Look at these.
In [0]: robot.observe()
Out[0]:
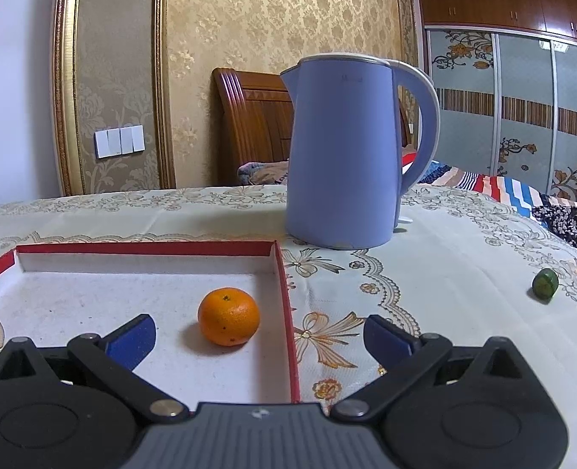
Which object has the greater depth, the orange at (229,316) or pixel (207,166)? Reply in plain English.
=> The farther one is pixel (207,166).
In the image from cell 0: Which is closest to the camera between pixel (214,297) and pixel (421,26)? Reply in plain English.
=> Pixel (214,297) is closer to the camera.
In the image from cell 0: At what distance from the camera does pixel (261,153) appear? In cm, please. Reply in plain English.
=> It's 128.4 centimeters away.
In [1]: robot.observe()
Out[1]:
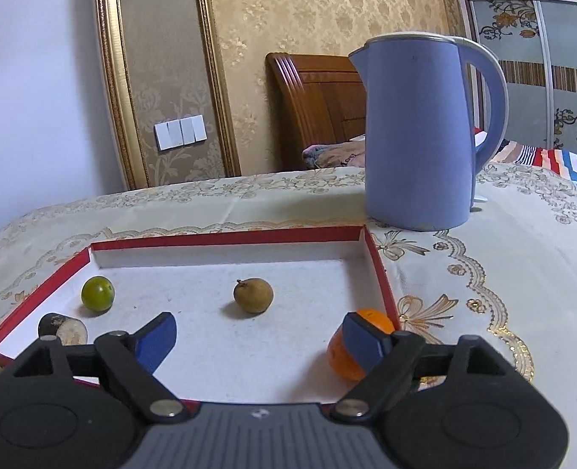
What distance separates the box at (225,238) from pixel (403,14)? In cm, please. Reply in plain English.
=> It comes to 215.3 centimeters.
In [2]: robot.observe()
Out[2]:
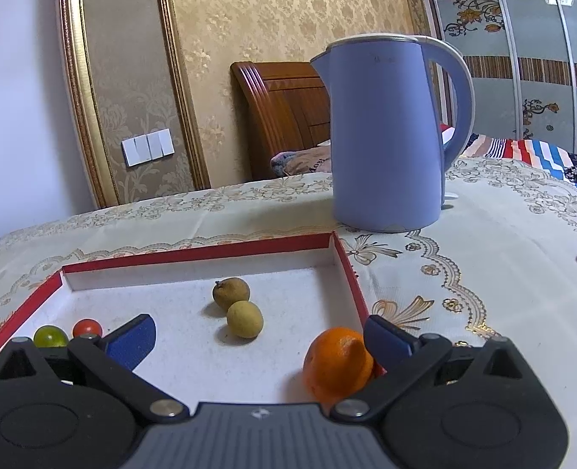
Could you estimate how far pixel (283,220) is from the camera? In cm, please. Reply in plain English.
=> Roughly 44.2 centimeters.
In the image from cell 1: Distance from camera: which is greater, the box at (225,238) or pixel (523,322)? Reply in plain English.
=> My answer is the box at (225,238).
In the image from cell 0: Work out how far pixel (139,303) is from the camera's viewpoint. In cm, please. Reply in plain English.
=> About 25.6 centimeters from the camera.
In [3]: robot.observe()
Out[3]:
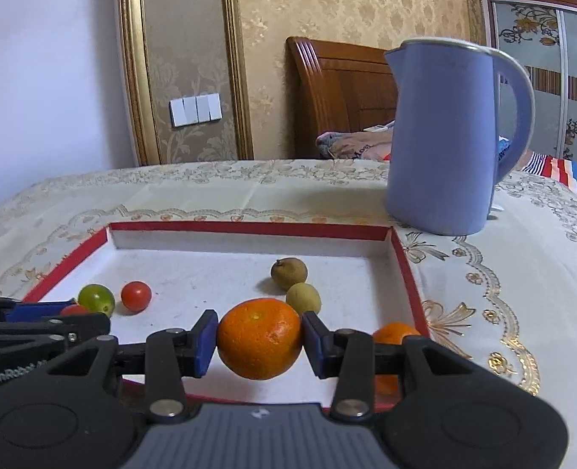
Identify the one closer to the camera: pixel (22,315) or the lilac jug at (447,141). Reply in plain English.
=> Closer: pixel (22,315)
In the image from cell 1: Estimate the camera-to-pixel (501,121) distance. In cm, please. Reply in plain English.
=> Its depth is about 32.5 centimeters.
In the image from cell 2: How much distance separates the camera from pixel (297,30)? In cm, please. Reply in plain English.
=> Estimated at 136.1 centimeters.
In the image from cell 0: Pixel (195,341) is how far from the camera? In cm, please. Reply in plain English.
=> Estimated at 21.7 centimeters.
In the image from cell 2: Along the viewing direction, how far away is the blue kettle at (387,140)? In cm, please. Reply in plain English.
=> The depth is 33.6 centimeters.
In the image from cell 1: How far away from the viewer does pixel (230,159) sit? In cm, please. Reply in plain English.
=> The camera is 113.5 centimeters from pixel (230,159).
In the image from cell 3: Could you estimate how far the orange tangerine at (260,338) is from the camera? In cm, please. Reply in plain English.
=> I'd estimate 12.0 centimeters.
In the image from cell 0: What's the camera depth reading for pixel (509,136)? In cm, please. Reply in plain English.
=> Estimated at 256.3 centimeters.
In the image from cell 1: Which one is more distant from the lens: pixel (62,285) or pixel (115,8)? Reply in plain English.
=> Pixel (115,8), it's more distant.
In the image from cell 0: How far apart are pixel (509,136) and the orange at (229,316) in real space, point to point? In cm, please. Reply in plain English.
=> Just about 348.7 centimeters.
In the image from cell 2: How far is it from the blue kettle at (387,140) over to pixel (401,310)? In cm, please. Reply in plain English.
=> Close to 19.5 centimeters.
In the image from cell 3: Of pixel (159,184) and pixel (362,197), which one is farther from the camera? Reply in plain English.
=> Pixel (159,184) is the more distant one.
